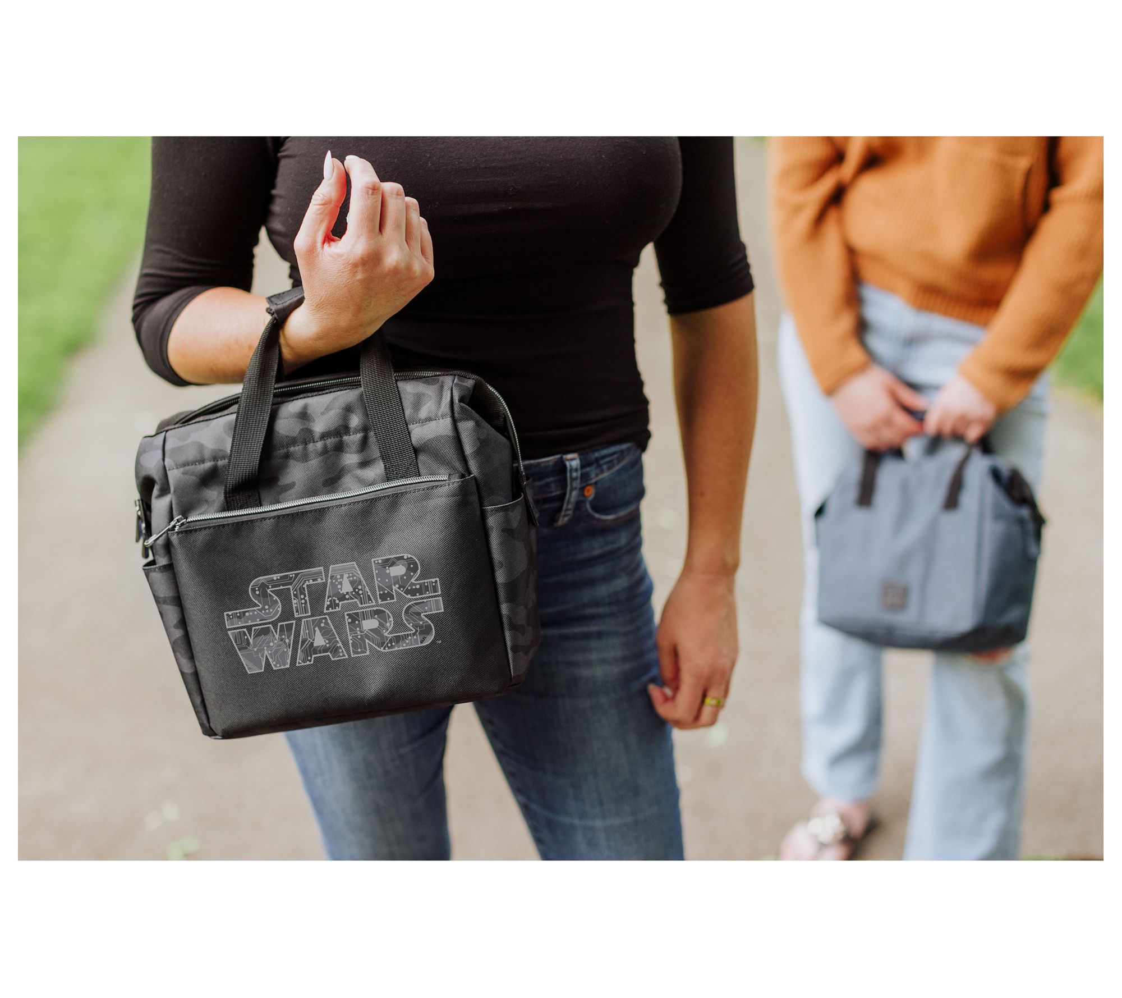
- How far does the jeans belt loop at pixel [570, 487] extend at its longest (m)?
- 0.057 m
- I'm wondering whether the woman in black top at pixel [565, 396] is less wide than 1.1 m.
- yes
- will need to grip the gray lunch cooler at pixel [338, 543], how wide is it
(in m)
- 0.281 m
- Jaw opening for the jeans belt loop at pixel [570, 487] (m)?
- 0.011 m
